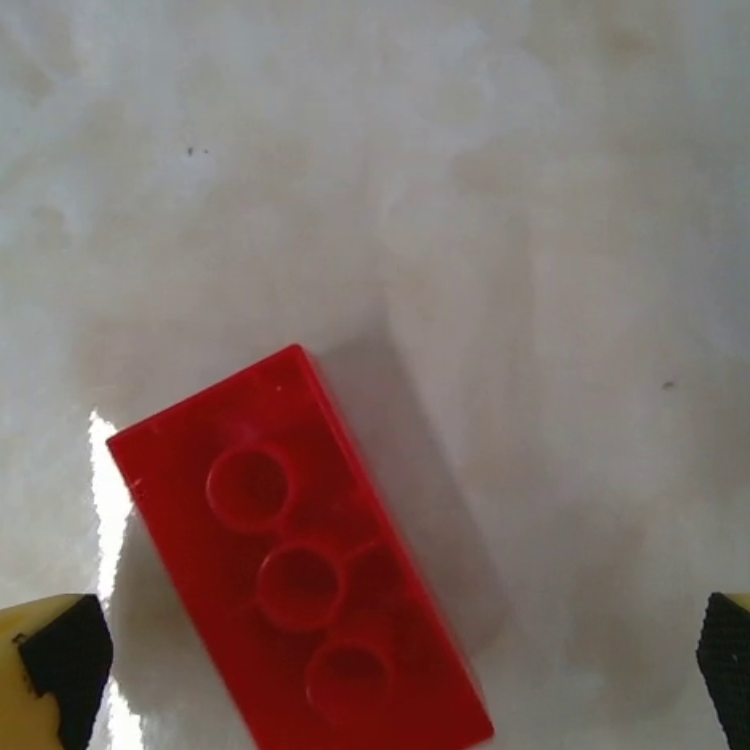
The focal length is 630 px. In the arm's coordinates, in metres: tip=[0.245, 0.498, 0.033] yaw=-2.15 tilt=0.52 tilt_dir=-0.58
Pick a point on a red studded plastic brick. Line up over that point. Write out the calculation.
Red studded plastic brick: at (302, 591)
Spot straight below the gripper: (408, 626)
Gap right in the picture ≈ -0.016 m
Gap up in the picture ≈ 0.006 m
Picture right, in the arm's axes = (cos(yaw), sin(yaw)) = (cos(-2.15), sin(-2.15)) = (-0.547, -0.837)
Picture up, in the arm's axes = (-sin(yaw), cos(yaw)) = (0.837, -0.547)
Move = gap right × picture right + gap up × picture up = -0.016 × (-0.547, -0.837) + 0.006 × (0.837, -0.547) = (0.014, 0.010) m
New position = tip + move = (0.245, 0.498) + (0.014, 0.010) = (0.259, 0.508) m
Distance to move = √(0.014² + 0.010²) = 0.017 m
Lined up to begin with (within 0.02 m)? 0.017 < 0.02, so yes
